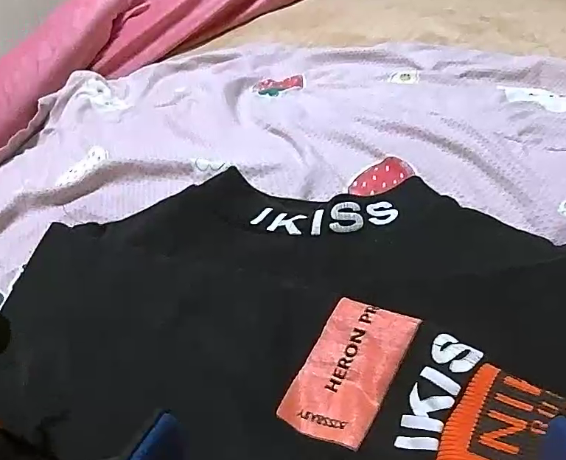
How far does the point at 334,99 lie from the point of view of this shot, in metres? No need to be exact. Approximately 0.46 m.
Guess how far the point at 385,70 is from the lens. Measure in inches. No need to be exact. About 20 in.
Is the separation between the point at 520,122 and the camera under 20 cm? No
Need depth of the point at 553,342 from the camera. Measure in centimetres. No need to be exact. Looks like 17 cm.
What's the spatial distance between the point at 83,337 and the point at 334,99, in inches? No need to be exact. Just about 13 in.
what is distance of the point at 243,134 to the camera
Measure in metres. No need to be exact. About 0.43 m from the camera.
